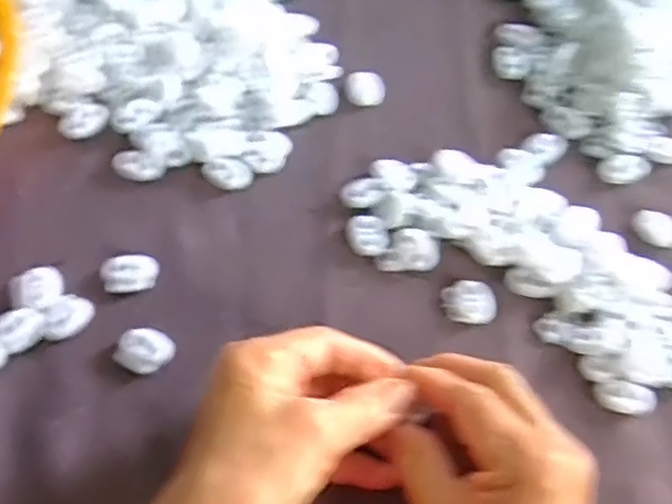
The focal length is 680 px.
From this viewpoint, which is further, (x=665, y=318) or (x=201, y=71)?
(x=201, y=71)

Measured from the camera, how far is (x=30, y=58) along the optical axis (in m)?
0.393

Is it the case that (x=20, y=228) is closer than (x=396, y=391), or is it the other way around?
(x=396, y=391)

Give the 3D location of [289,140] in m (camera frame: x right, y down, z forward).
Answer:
(-0.026, -0.063, 0.382)

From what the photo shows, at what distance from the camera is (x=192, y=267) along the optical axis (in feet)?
1.151

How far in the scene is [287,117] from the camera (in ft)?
1.272

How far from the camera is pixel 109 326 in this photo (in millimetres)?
335

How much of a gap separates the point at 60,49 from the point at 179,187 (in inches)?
4.52

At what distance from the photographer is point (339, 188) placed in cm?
36.9

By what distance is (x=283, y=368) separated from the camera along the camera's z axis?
0.890 ft

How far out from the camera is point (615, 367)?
326mm

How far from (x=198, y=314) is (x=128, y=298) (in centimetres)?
3.7

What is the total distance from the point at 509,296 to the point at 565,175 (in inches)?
3.24

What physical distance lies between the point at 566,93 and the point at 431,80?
3.11 inches

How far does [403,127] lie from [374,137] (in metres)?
0.018

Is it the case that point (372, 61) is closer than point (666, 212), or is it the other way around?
point (666, 212)

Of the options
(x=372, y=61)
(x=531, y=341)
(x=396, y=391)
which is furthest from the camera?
(x=372, y=61)

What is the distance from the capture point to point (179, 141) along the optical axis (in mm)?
376

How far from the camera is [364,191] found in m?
0.367

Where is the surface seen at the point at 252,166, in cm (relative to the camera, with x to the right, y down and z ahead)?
(-4.6, -4.7, 37.3)

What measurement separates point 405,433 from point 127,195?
0.641ft

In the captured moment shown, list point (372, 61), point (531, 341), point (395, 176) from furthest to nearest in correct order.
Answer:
point (372, 61), point (395, 176), point (531, 341)

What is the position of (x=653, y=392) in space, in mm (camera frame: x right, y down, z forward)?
(151, 67, 324)
